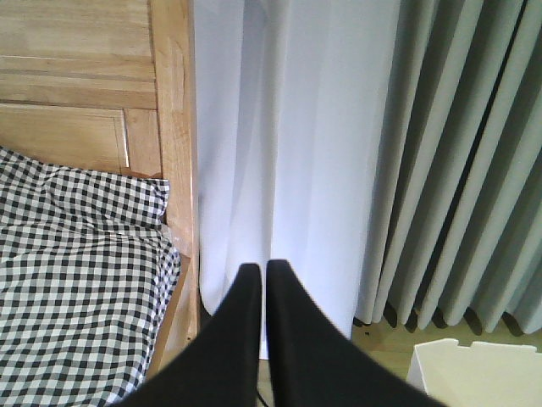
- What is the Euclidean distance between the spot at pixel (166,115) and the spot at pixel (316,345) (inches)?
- 30.1 in
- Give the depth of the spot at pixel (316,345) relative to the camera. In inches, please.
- 3.0 in
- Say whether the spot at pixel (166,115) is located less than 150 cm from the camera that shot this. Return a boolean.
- true
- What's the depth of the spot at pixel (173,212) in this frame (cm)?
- 89.9 cm
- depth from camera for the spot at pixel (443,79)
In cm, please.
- 94.1 cm
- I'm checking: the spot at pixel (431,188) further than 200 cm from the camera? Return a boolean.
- false
